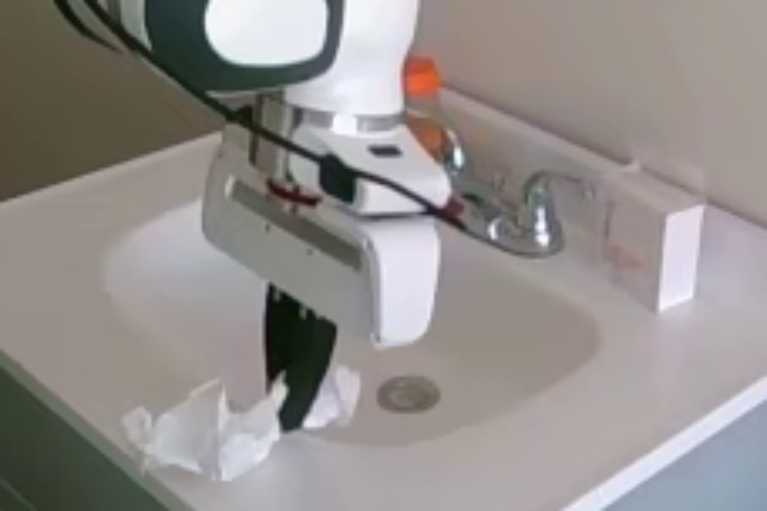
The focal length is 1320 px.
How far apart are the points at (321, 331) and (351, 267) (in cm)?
7.2
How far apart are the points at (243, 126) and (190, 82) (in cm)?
16.1
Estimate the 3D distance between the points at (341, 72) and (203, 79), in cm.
8.6
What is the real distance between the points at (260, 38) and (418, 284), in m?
0.16
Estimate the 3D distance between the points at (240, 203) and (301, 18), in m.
0.18
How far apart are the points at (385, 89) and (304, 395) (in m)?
0.21
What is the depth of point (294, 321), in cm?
83.5
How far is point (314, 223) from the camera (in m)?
0.80
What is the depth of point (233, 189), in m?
0.85
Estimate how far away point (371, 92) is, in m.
0.76
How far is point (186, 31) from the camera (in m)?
0.67
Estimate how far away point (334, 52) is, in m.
0.72
